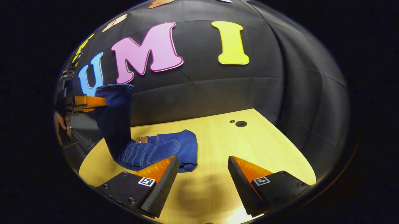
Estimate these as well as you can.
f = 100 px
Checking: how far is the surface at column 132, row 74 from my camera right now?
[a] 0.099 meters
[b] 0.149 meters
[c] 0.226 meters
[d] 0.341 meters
[d] 0.341 meters
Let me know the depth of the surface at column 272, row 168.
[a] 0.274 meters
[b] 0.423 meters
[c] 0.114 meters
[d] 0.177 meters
[d] 0.177 meters
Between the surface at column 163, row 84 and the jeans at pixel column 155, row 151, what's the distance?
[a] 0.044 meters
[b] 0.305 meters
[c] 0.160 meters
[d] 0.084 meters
[b] 0.305 meters
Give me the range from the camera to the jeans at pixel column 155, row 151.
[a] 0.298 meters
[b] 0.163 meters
[a] 0.298 meters
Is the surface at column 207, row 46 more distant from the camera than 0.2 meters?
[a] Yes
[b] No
[a] Yes
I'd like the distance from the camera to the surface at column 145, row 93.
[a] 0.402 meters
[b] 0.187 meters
[a] 0.402 meters
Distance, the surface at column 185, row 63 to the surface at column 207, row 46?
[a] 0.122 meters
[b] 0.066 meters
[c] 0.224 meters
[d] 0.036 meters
[a] 0.122 meters
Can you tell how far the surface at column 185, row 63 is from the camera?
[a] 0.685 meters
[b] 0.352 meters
[b] 0.352 meters
